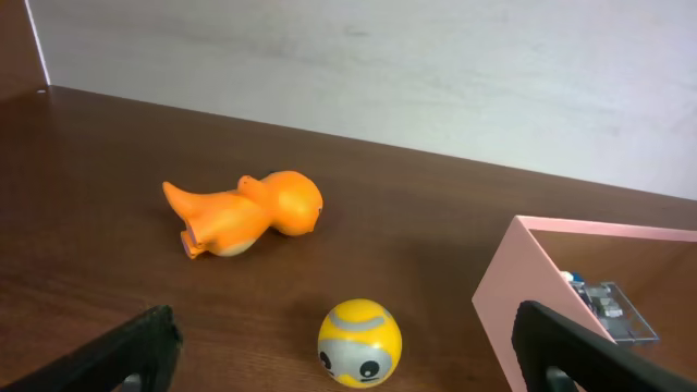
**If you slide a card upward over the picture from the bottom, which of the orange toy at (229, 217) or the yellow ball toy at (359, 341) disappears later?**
the orange toy

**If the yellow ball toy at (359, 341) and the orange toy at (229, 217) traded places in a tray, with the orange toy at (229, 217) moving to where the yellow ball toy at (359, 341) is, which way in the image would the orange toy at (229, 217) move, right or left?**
right

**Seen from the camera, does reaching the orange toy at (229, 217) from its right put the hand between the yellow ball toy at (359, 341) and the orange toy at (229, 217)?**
yes

